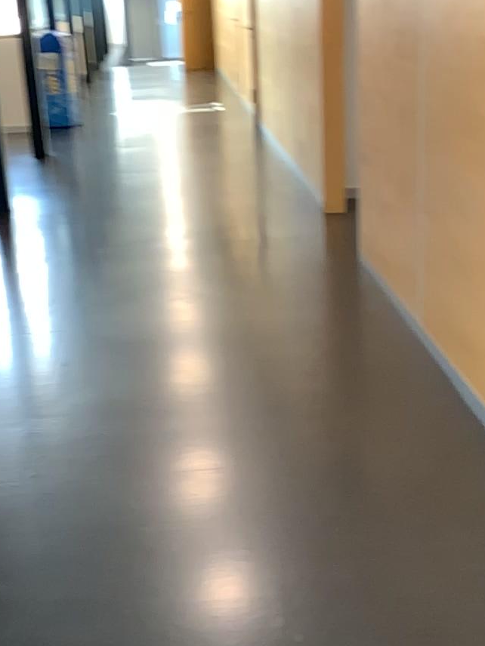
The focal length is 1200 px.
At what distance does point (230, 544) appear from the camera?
3.42 m

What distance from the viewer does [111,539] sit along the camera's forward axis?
11.5 feet

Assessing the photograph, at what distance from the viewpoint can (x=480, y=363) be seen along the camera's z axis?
4052mm

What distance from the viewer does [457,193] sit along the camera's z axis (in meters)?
4.19

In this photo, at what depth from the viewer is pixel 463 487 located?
3740 mm

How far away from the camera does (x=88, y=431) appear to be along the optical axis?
4382mm

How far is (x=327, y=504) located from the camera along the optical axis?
3.66 meters
